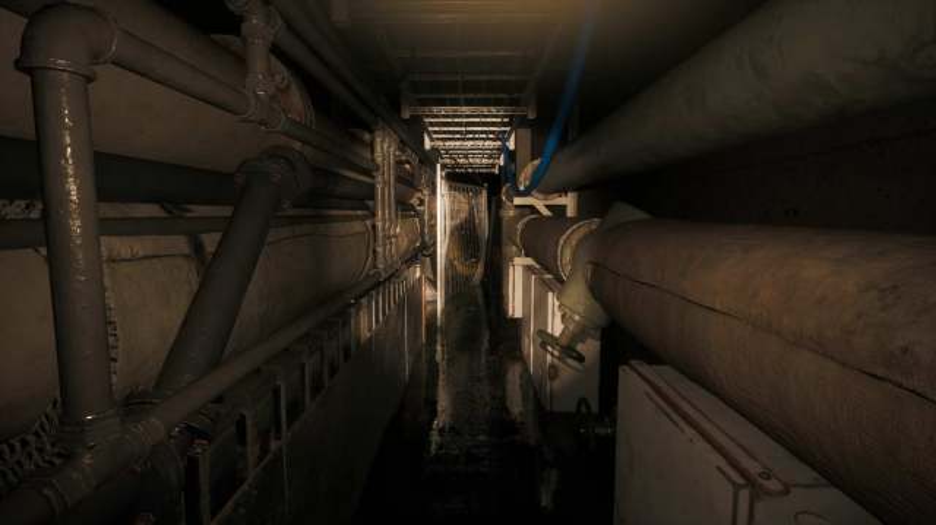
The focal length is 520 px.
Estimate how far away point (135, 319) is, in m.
0.97
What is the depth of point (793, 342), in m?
0.79
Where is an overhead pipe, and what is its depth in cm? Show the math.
Location: (230, 271)
Opposite edges: (163, 397), (285, 151)
Size in the image = √((285 − 163)² + (397 − 151)²) = 275 px
Real size ≈ 54.0 cm
Distance from the camera = focal length × real size / size in the image = 520 × 54.0 / 275 = 102.1 cm
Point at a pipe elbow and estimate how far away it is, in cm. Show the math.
Location: (282, 173)
Opposite edges: (242, 164), (328, 183)
Size in the image = √((328 − 242)² + (183 − 164)²) = 88 px
Real size ≈ 21.2 cm
Distance from the camera = focal length × real size / size in the image = 520 × 21.2 / 88 = 125.3 cm
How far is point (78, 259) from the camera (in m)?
0.73
